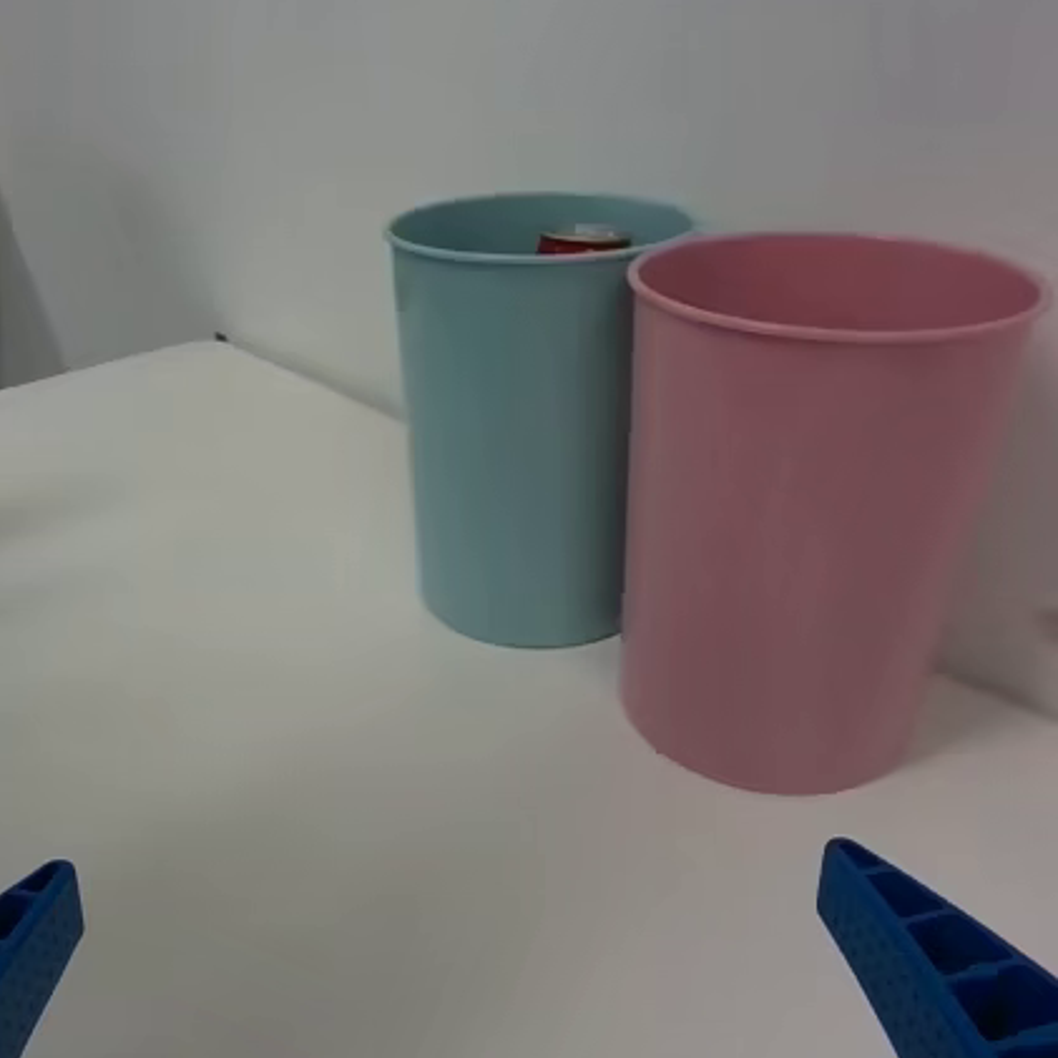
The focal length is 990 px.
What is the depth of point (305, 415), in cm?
88.2
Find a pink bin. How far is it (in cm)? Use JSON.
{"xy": [820, 541], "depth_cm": 38.8}
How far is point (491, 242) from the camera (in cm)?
58.7
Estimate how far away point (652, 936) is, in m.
0.40
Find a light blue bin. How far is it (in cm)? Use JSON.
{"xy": [518, 446], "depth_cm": 49.9}
